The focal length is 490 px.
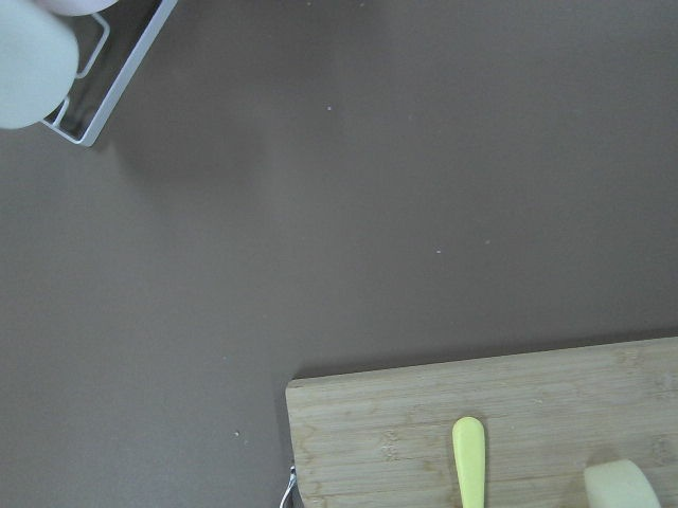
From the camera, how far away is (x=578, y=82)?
35.0 centimetres

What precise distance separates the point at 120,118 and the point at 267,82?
0.118m

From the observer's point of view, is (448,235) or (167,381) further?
(167,381)

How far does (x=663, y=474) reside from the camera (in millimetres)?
345

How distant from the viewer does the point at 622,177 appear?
35.1cm

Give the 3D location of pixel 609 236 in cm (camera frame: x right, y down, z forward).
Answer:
(19.4, -1.5, 35.4)

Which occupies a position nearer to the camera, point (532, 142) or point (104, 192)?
point (532, 142)

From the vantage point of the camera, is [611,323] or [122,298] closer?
[611,323]

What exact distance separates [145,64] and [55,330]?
22.1 centimetres

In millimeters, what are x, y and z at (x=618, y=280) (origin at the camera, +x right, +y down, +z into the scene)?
(201, 17, 355)

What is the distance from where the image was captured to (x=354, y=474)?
0.360 m

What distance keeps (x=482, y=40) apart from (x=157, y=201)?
0.269 m

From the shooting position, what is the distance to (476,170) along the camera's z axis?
14.15 inches

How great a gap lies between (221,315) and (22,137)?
0.211 m

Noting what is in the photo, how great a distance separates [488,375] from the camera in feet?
1.150

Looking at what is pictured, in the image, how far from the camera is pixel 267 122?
0.370m

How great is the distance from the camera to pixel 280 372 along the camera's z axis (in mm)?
379

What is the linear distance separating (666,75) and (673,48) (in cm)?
1.9

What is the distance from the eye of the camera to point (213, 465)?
387 mm

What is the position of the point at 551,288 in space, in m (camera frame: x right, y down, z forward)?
(0.155, 0.023, 0.360)

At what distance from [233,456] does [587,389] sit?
0.268m
